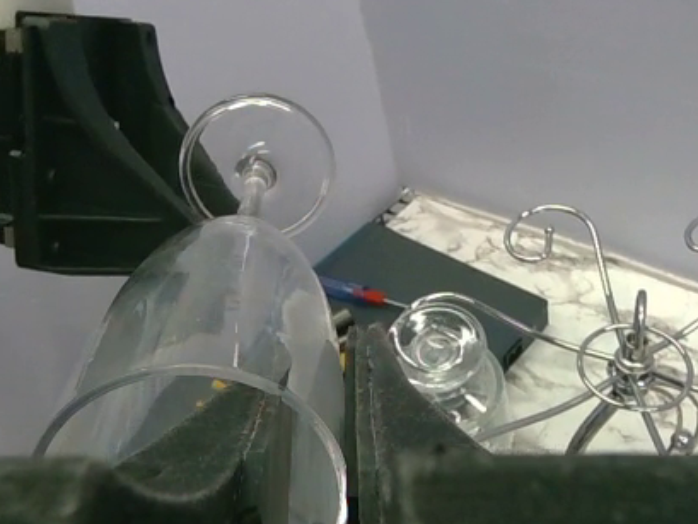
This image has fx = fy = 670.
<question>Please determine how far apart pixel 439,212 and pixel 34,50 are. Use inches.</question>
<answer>31 inches</answer>
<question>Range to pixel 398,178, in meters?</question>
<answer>1.07 meters</answer>
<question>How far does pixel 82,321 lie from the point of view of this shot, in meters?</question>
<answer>0.75 meters</answer>
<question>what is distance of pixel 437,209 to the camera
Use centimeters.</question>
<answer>100 centimeters</answer>
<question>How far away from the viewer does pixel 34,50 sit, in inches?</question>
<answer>10 inches</answer>
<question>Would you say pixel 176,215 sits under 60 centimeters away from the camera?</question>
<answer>yes</answer>
